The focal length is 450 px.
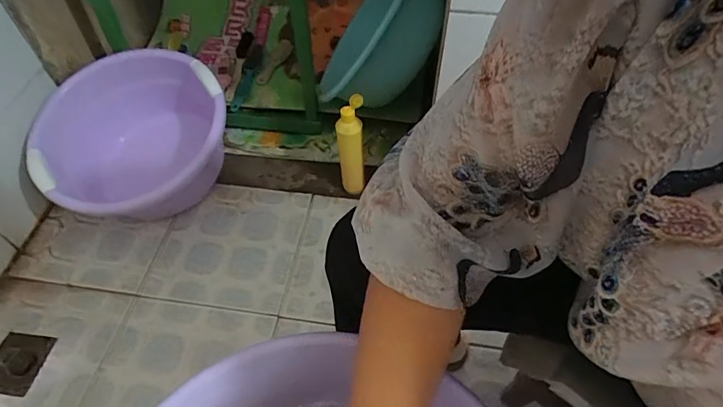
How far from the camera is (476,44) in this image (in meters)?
0.659

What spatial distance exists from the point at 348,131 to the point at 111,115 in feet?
1.946

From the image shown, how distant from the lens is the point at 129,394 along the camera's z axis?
782mm

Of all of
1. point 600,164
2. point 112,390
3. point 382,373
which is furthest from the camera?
point 112,390

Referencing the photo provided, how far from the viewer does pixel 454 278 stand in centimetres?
33.4

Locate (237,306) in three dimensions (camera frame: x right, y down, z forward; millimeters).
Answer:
(-243, 202, 883)

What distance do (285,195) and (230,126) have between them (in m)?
0.258

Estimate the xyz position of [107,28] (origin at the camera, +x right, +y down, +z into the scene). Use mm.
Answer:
(-599, -413, 1063)

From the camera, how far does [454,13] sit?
599mm

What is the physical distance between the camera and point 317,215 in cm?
98.0

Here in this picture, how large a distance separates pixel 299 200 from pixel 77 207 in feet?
1.423

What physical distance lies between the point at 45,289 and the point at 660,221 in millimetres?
1073

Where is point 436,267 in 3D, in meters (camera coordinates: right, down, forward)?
(0.055, 0.047, 0.330)

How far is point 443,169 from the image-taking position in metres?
0.323

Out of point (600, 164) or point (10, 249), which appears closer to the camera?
point (600, 164)

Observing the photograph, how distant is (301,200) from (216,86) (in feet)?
0.993

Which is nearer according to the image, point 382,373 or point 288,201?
point 382,373

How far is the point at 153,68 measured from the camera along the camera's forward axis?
39.69 inches

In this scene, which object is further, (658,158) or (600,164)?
(600,164)

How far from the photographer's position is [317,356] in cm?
43.4

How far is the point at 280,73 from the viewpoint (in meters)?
1.245

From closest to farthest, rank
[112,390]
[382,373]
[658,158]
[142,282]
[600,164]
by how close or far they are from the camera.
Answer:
[658,158] < [600,164] < [382,373] < [112,390] < [142,282]

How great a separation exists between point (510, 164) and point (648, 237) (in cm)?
8.7
